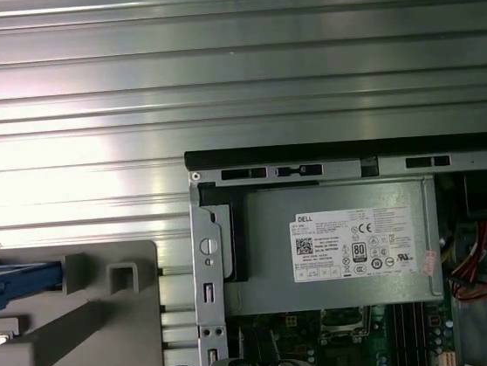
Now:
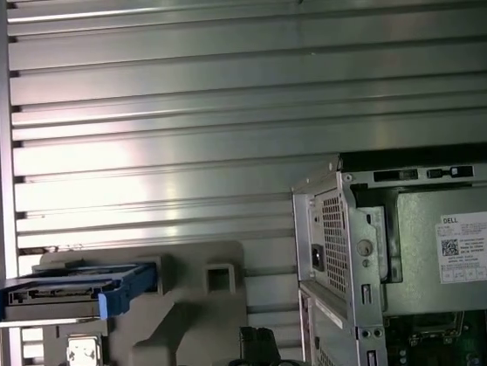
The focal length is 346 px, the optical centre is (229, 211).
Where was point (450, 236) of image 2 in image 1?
[305, 235]
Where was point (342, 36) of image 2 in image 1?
[259, 35]
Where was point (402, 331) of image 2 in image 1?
[312, 330]
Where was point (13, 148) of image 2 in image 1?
out of view
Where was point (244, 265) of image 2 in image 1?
[158, 264]
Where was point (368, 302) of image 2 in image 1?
[210, 301]
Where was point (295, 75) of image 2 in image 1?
[212, 75]
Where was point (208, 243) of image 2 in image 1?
[122, 242]
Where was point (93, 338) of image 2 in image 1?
[5, 337]
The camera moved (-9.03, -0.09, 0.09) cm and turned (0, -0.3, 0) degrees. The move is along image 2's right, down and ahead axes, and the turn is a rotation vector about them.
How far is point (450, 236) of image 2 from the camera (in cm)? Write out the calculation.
In image 1: (305, 235)
Lens distortion: small
Corrected for the turn = (305, 235) rotated by (0, 0.3, 0) degrees = (307, 235)
Parallax in x = 307 - 450 = -143 px
Pixels from centre = 307 - 229 = 78 px
Depth = (focal length * move right - pixels from centre * move ahead) / parallax = (346 * (-9.03) - 78 * 0.09) / (-143) = (-3124.38 - 7.02) / (-143) = -3131.4 / (-143) = 21.9 cm
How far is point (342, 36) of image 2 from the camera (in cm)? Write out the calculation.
In image 1: (259, 35)
Lens distortion: small
Corrected for the turn = (259, 35) rotated by (0, 0.3, 0) degrees = (261, 35)
Parallax in x = 261 - 342 = -81 px
Pixels from centre = 261 - 229 = 32 px
Depth = (focal length * move right - pixels from centre * move ahead) / parallax = (346 * (-9.03) - 32 * 0.09) / (-81) = (-3124.38 - 2.88) / (-81) = -3127.26 / (-81) = 38.6 cm
